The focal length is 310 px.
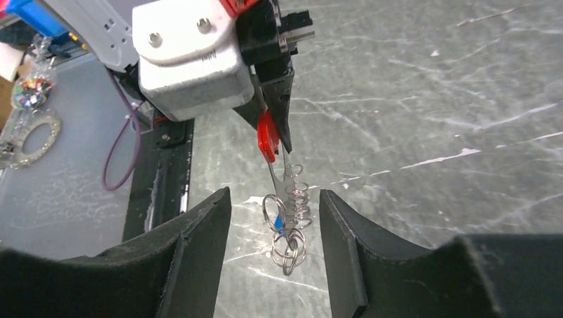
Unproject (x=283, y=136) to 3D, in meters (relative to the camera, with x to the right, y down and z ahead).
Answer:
(0.002, -0.019, 0.251)

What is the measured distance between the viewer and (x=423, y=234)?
0.36 meters

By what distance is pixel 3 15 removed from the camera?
111.4 cm

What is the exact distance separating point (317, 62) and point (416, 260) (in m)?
0.54

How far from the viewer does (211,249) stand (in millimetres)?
111

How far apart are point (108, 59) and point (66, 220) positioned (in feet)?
1.06

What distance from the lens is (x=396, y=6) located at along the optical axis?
545mm

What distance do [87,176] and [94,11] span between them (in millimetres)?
332

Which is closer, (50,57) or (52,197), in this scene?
(52,197)

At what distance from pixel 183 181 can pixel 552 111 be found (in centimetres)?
54.2

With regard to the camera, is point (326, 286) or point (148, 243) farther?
point (326, 286)

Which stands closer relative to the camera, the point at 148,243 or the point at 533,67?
the point at 148,243

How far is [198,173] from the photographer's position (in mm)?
520

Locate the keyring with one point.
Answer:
(287, 234)

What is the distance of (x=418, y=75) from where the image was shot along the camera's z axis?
464mm

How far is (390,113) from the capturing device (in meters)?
0.45

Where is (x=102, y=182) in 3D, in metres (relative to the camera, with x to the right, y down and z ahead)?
(-0.343, 0.045, 0.584)

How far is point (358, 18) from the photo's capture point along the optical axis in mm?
562
